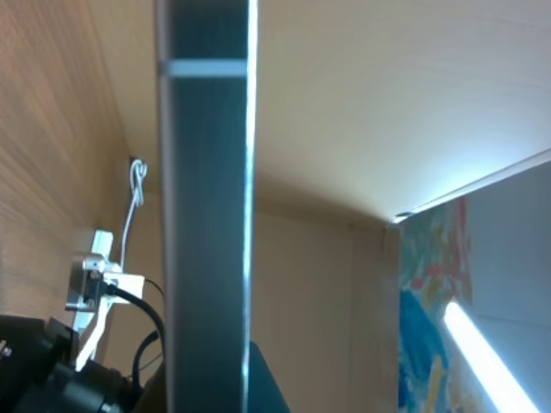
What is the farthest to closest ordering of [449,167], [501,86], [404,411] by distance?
[404,411] > [449,167] > [501,86]

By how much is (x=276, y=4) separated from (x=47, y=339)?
0.408m

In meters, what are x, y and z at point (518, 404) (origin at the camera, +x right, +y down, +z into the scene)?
(1.101, 0.907, 2.109)

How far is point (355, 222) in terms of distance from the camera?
129.7cm

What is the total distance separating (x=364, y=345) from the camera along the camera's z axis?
1.216 m

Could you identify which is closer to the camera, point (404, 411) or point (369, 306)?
point (369, 306)

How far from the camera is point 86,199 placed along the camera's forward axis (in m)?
0.639

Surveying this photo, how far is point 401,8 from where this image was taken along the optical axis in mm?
473

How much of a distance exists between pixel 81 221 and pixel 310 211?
744 millimetres

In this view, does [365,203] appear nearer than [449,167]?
No

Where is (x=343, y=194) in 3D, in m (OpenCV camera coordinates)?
(0.161, -0.029, 1.079)

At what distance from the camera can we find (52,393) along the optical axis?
254mm

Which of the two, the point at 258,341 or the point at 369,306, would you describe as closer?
the point at 258,341

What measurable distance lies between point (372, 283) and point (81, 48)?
3.299 ft

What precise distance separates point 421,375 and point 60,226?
281.8 centimetres

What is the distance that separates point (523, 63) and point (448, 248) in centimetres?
275.8

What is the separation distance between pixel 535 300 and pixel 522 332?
220 millimetres

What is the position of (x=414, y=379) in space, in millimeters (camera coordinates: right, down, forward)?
(872, 1096, 2847)

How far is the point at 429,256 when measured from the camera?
10.099ft

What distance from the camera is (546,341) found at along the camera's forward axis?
9.248 ft

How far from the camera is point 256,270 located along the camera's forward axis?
1.189 m

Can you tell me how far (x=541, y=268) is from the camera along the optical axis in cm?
290.2

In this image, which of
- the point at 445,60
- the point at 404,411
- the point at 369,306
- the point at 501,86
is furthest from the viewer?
the point at 404,411
